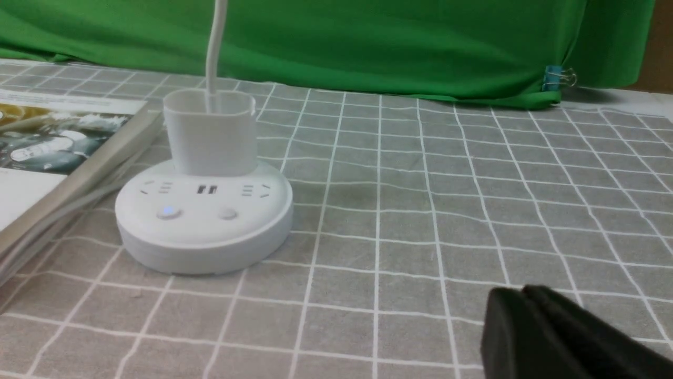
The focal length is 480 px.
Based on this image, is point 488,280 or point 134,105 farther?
point 134,105

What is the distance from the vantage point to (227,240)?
33.3 centimetres

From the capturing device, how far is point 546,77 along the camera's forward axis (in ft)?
2.02

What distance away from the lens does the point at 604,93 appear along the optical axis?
686mm

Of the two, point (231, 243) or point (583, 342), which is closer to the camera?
point (583, 342)

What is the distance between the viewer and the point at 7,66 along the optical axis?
62.2 centimetres

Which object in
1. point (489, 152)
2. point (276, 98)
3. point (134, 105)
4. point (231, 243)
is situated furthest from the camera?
point (276, 98)

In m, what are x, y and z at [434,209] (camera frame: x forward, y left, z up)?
(0.424, -0.078, -0.010)

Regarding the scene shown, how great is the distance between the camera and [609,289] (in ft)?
1.17

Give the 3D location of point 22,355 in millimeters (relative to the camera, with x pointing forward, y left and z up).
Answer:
(276, 187, -91)

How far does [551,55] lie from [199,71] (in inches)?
18.01

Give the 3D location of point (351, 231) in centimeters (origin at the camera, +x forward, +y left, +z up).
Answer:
(39.3, -0.4, -2.7)

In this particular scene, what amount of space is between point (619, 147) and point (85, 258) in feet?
1.80

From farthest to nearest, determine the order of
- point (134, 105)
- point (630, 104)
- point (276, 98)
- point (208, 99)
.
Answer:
point (630, 104) > point (276, 98) > point (134, 105) > point (208, 99)

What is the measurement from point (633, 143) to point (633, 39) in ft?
0.47

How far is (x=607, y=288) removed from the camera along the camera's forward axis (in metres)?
0.36

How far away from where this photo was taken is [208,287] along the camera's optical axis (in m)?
0.33

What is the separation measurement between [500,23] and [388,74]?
0.15 meters

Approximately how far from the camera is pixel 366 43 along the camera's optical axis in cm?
60.9

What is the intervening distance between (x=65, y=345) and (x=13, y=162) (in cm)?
17.8

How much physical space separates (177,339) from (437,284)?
18.0 centimetres

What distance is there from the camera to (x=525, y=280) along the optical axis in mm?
357

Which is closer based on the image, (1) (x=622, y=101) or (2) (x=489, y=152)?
(2) (x=489, y=152)
